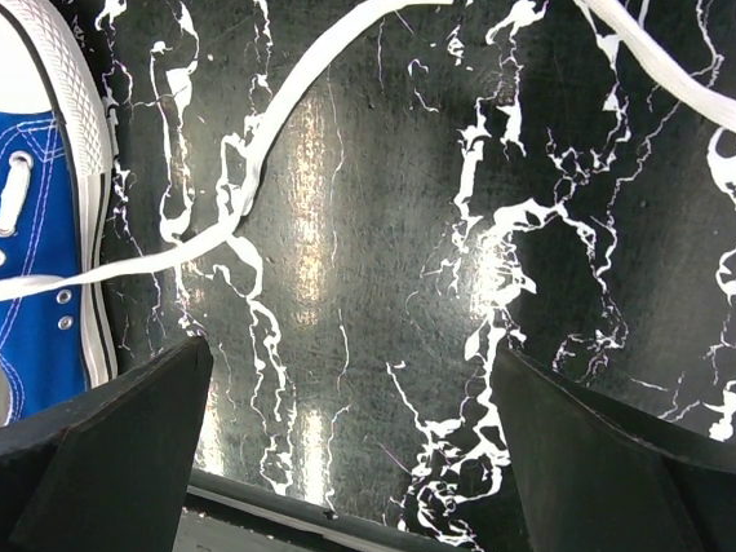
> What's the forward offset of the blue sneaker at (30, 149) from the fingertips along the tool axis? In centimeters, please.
12.5 centimetres
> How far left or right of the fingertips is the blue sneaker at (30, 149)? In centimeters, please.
15.1 centimetres left
